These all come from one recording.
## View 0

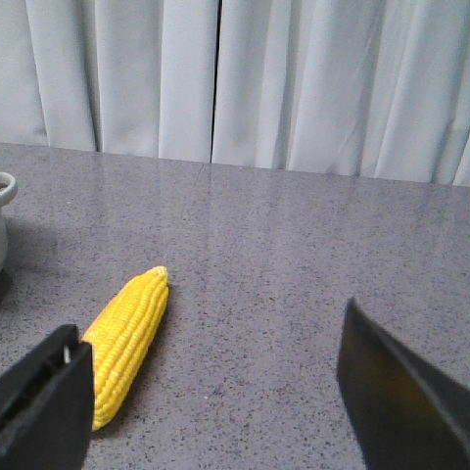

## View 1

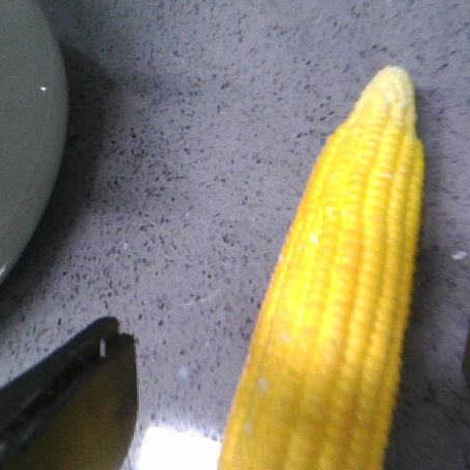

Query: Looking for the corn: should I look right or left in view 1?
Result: Right.
